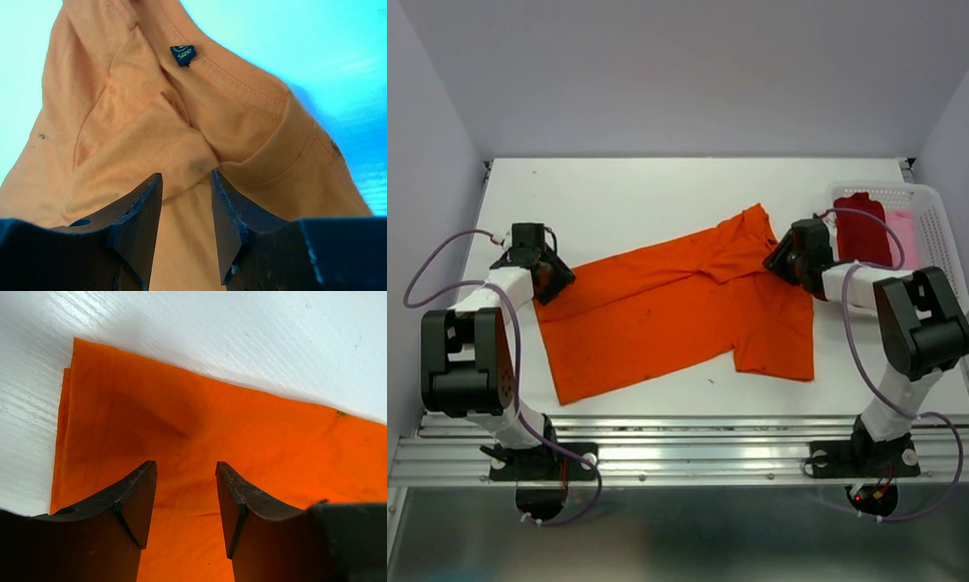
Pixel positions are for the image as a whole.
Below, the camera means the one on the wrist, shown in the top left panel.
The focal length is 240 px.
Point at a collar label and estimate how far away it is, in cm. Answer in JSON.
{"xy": [182, 55], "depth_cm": 15.7}
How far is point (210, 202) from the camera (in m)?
0.173
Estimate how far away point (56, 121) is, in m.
0.216
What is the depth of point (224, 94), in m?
0.153
